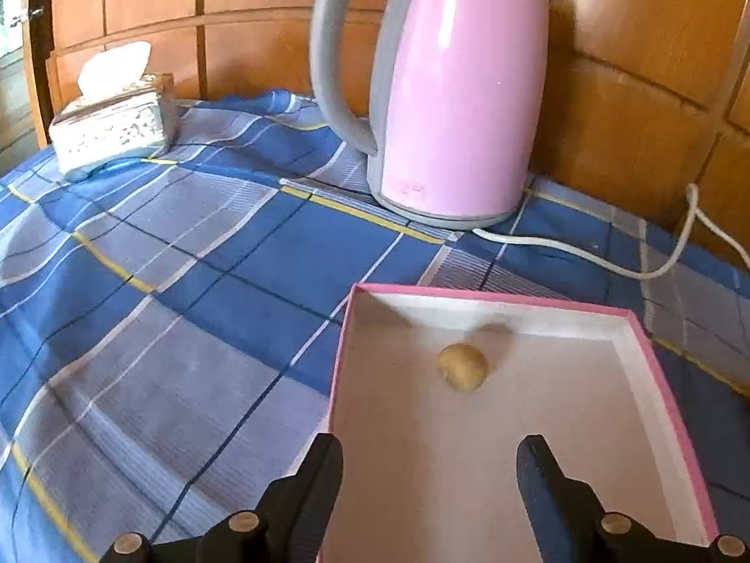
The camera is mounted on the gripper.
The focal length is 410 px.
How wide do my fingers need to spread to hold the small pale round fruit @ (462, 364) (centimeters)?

Approximately 2.9 cm.

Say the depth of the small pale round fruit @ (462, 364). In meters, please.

I'd say 0.229 m.

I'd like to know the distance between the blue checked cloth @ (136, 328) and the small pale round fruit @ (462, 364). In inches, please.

roughly 8.7 in

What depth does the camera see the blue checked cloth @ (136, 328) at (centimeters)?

Looks like 23.1 cm.

